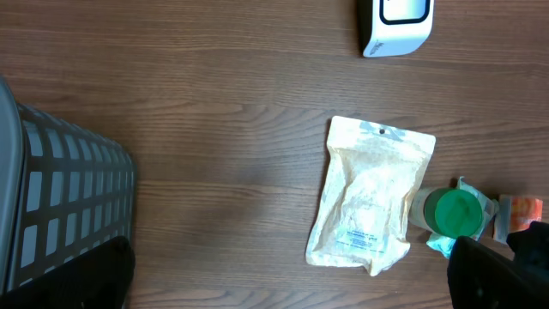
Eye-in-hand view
Q: how long is the packet at 380,154 actually, not in the image
A: approx. 21.7 cm
